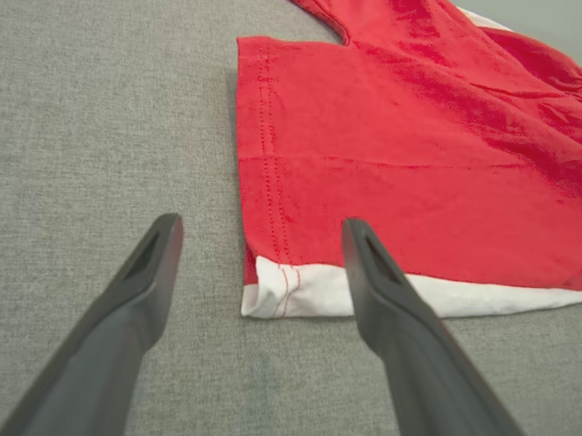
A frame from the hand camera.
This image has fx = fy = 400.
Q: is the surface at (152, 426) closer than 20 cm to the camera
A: Yep
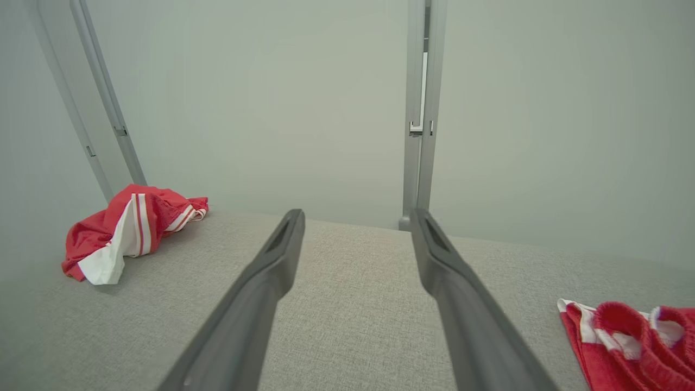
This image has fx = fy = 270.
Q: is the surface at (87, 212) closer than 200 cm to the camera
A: Yep
